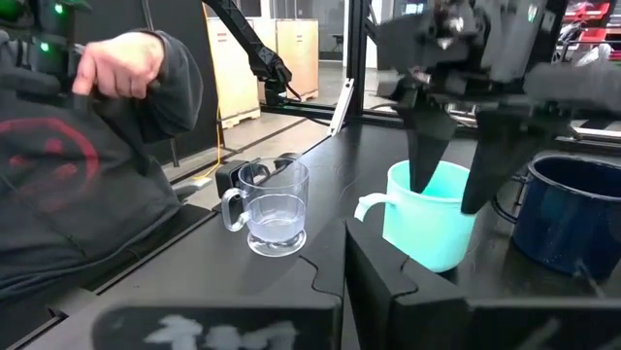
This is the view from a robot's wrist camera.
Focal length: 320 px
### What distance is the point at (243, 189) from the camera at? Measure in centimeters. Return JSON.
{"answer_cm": 30.5}

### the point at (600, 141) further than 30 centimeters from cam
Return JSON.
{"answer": true}

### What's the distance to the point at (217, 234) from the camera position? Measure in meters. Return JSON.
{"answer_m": 0.372}

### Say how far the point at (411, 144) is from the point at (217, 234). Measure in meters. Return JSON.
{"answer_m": 0.243}

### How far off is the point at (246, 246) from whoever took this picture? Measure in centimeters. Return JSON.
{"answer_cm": 35.1}

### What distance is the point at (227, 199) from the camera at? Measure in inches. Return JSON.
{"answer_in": 11.7}

